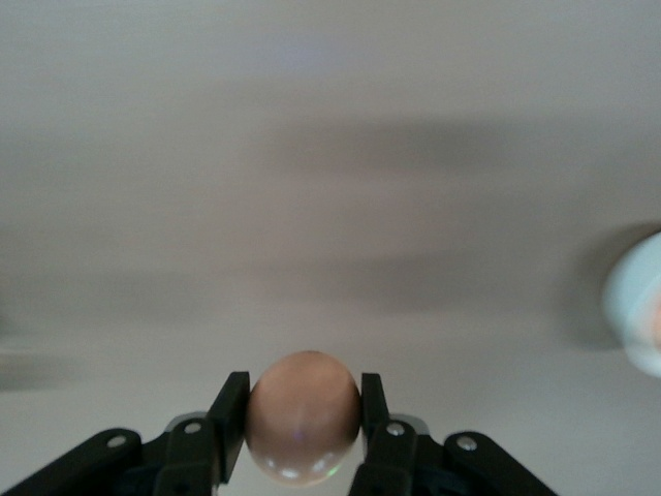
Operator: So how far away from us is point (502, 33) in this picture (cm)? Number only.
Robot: 23.6
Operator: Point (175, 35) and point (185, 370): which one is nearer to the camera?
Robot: point (175, 35)
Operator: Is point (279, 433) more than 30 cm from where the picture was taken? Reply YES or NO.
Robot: NO
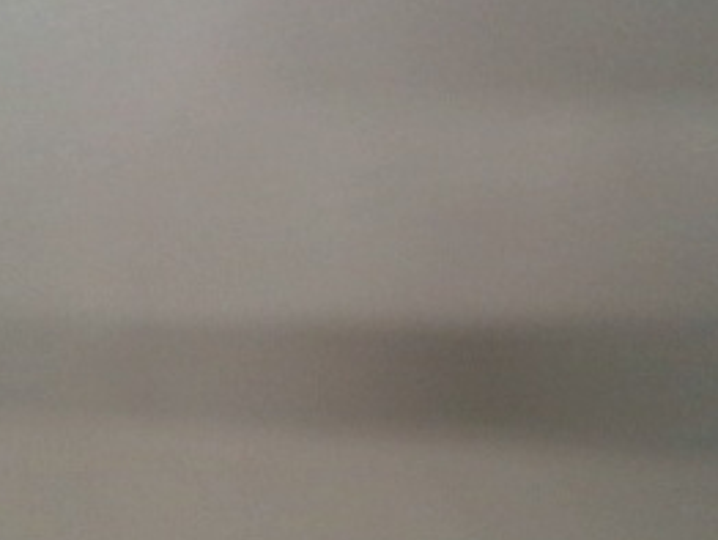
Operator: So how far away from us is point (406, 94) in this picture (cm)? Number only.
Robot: 24.6
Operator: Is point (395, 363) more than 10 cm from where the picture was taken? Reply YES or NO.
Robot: YES
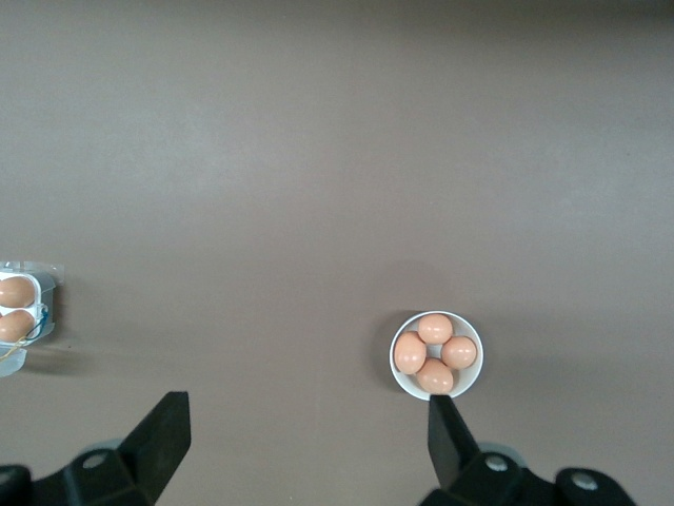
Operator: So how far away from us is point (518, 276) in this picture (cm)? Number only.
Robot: 55.2
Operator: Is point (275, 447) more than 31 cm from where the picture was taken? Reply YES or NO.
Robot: YES
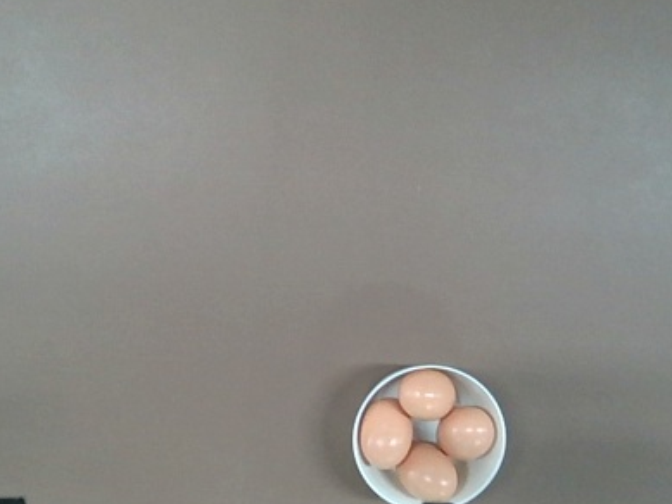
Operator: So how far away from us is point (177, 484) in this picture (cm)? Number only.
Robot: 56.0
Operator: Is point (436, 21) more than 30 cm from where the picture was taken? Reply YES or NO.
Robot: YES
